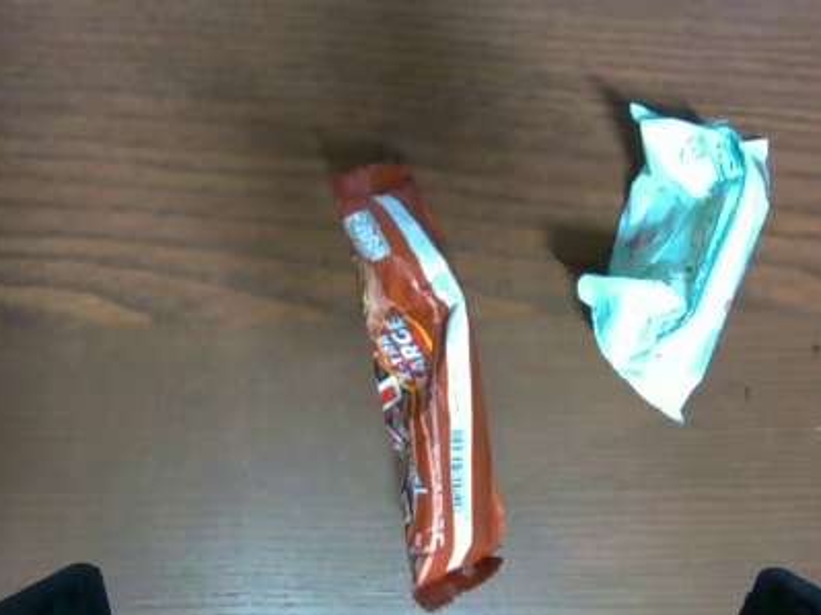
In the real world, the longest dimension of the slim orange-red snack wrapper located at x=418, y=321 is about seventeen centimetres.
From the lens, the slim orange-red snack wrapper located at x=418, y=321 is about twenty-six centimetres away.
